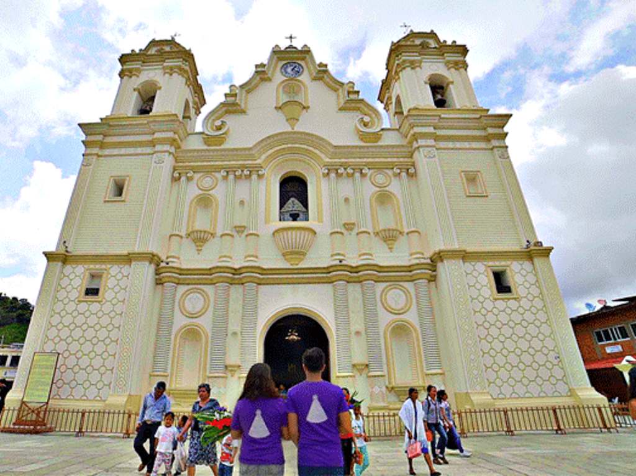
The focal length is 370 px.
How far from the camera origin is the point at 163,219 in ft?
45.4

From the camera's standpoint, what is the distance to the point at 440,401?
7.55 metres

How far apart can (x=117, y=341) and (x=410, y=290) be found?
9.62 m

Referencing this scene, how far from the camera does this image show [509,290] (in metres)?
12.6

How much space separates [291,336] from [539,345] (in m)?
8.05

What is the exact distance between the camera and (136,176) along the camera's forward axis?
1454cm

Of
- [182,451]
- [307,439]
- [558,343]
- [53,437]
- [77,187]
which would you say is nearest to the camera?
[307,439]

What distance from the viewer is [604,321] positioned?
2089cm

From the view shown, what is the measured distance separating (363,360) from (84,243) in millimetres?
10456

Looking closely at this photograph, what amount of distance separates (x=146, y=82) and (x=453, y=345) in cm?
1697

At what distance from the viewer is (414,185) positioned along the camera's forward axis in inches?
586

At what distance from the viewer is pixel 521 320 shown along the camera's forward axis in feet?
39.6

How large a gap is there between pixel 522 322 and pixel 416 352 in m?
3.52

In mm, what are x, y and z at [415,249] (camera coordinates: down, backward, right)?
(402, -13461, 3498)

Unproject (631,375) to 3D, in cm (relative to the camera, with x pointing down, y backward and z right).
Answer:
(189, -512, 430)

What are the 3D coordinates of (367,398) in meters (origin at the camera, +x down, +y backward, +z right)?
(4.84, -11.30, 1.49)

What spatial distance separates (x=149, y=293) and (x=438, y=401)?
9.43 m

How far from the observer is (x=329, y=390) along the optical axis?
9.67 ft

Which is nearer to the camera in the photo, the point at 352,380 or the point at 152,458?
the point at 152,458

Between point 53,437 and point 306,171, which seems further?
point 306,171

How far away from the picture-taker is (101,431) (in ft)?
33.8

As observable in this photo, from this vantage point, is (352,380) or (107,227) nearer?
(352,380)

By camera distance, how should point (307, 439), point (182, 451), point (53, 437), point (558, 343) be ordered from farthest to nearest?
point (558, 343), point (53, 437), point (182, 451), point (307, 439)
